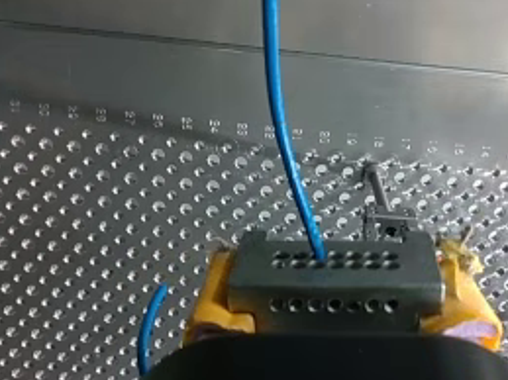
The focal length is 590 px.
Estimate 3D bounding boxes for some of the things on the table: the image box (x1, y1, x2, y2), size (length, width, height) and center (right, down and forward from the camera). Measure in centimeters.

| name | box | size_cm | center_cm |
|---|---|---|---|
| metal rod | [365, 163, 390, 212] | [1.3, 1.1, 6.1] | [8.5, -0.5, 40.3] |

